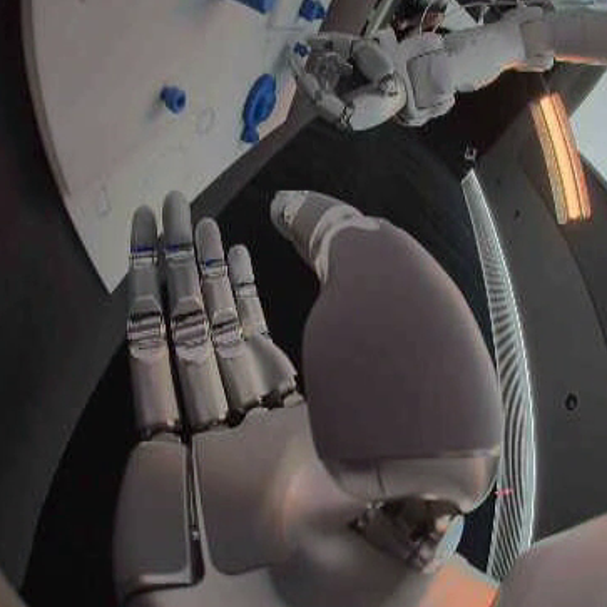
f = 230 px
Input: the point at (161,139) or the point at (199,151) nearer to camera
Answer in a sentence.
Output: I'd say the point at (161,139).
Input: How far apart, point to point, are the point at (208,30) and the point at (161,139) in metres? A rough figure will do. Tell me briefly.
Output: About 0.08 metres apart.
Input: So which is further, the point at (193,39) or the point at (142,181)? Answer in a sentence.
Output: It would be the point at (142,181).
